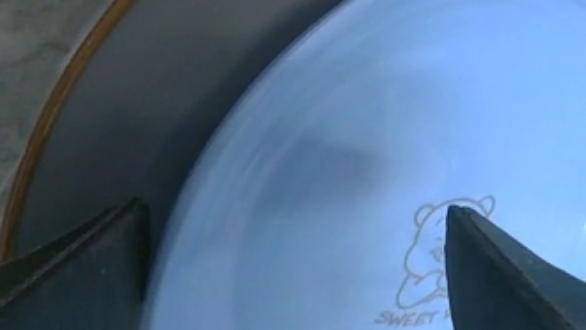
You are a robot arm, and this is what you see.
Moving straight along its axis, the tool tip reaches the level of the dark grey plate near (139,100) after 13 mm.
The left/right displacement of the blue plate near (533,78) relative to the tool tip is 66 mm right.
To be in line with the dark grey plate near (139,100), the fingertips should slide 32 mm left.
